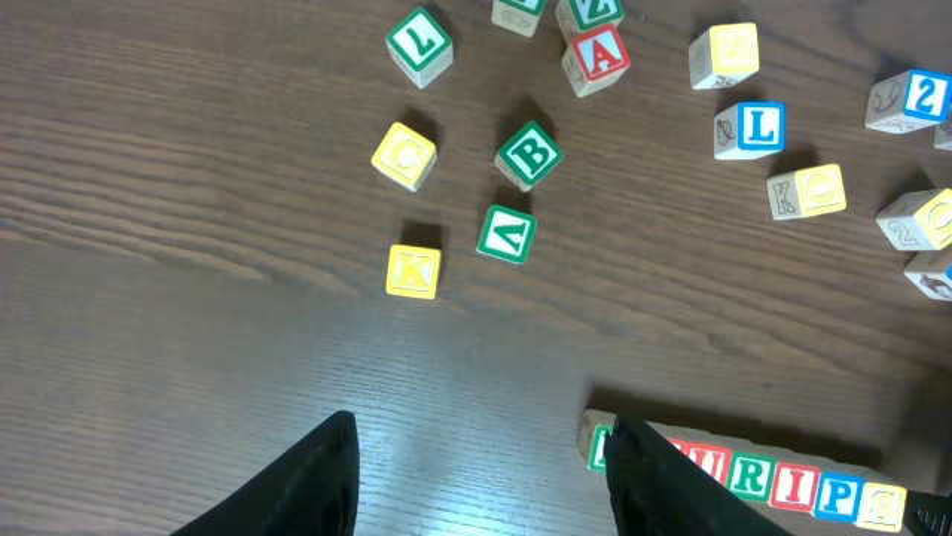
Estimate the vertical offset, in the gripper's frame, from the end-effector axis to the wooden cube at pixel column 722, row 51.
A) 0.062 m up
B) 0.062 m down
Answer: A
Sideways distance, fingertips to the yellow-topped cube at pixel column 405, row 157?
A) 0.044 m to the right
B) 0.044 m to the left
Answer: B
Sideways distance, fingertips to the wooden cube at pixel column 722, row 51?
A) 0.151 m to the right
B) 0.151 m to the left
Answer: A
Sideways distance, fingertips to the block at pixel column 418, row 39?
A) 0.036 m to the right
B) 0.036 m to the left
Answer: B
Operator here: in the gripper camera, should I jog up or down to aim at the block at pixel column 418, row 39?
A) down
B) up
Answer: B
